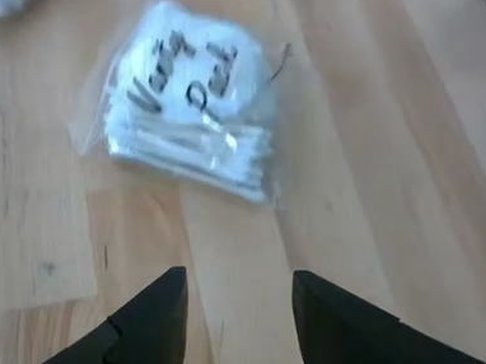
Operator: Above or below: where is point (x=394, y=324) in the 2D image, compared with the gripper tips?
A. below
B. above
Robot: A. below
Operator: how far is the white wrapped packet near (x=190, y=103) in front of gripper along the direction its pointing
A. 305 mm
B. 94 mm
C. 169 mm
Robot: B. 94 mm
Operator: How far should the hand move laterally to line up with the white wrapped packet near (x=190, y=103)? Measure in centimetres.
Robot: left 1.6 cm
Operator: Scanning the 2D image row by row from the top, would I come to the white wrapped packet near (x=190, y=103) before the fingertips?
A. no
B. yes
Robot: B. yes
